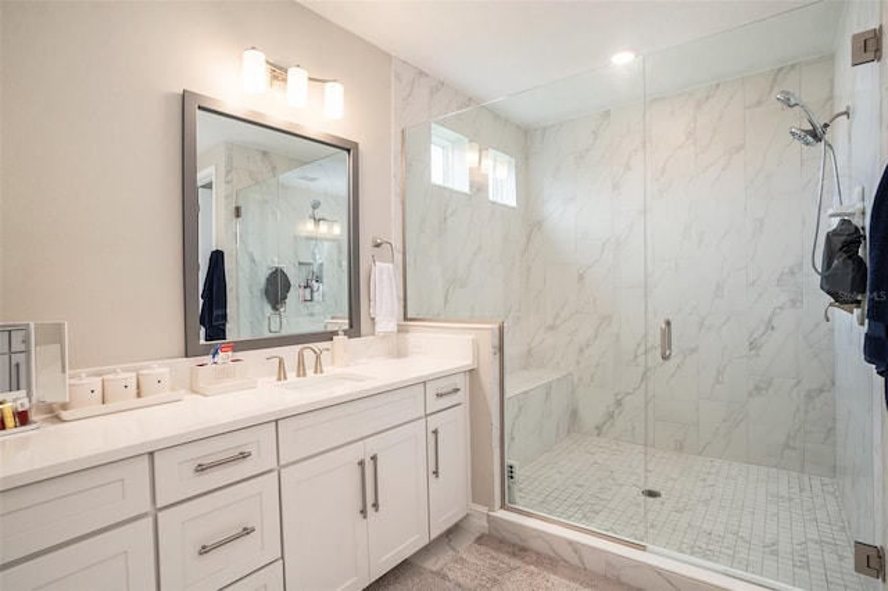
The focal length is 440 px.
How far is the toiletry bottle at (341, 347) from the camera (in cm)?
223.1
